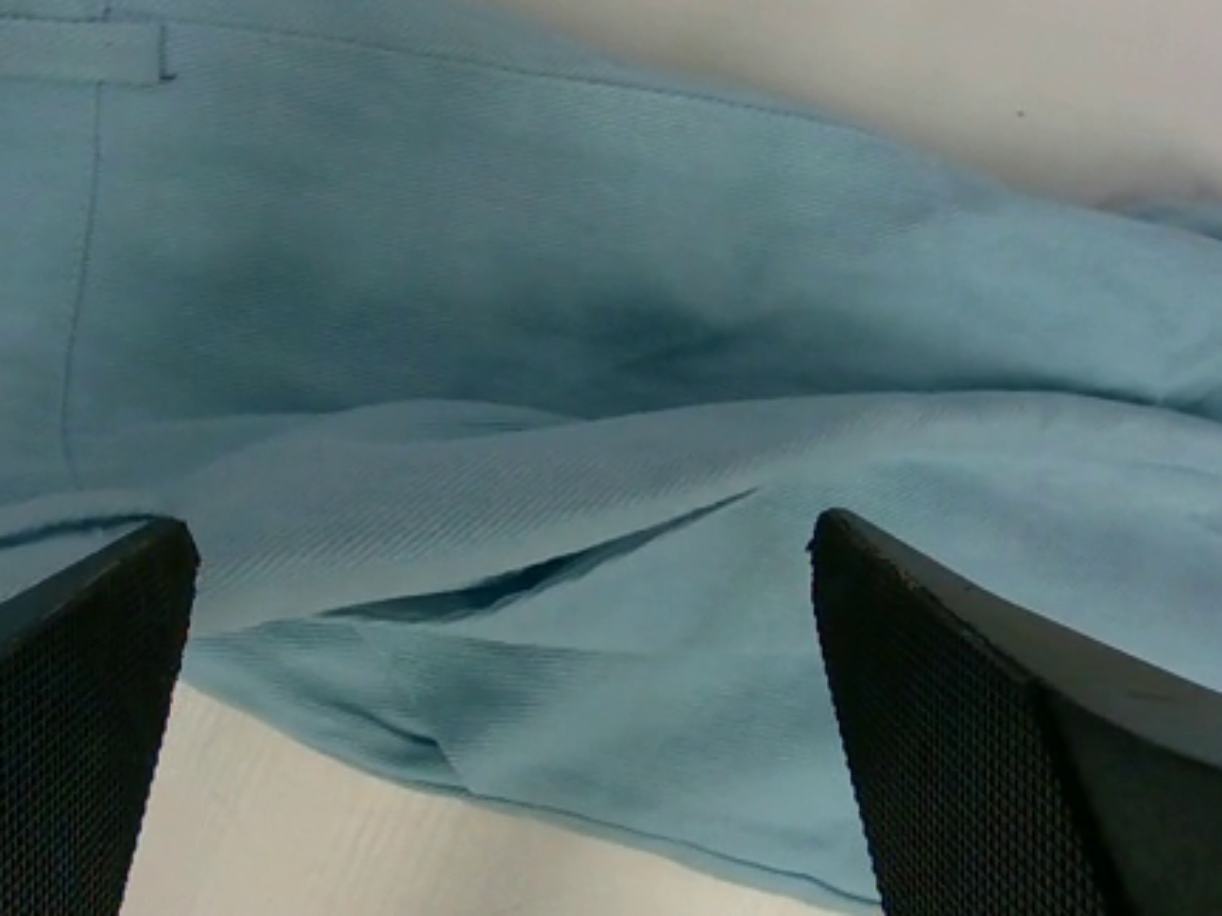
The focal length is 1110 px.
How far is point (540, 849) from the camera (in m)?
0.321
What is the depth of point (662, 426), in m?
0.237
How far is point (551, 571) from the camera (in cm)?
25.3
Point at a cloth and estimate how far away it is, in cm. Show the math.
Location: (497, 336)
Endpoints: (515, 807), (701, 85)
Span in pixels = sqrt((701 - 515)^2 + (807 - 85)^2) = 746 px
Real span: about 19.8 cm
Depth = focal length * real span / span in pixels = 1110 * 19.8 / 746 = 29.5 cm
